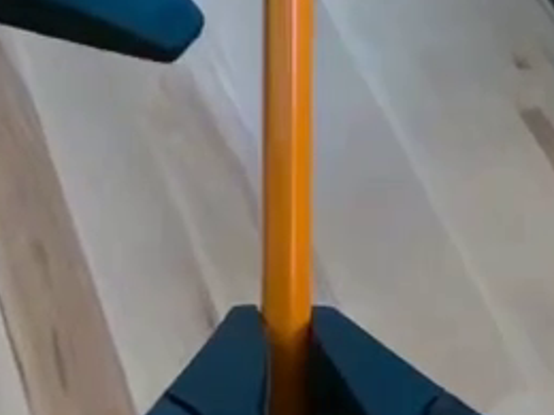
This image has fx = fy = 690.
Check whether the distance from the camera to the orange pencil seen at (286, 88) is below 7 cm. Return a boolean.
false
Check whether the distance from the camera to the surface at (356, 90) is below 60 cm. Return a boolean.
true
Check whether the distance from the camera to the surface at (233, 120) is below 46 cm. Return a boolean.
true
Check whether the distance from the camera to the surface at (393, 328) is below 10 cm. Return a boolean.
false
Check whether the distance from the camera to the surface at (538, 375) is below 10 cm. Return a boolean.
false
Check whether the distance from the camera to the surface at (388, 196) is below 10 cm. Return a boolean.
false
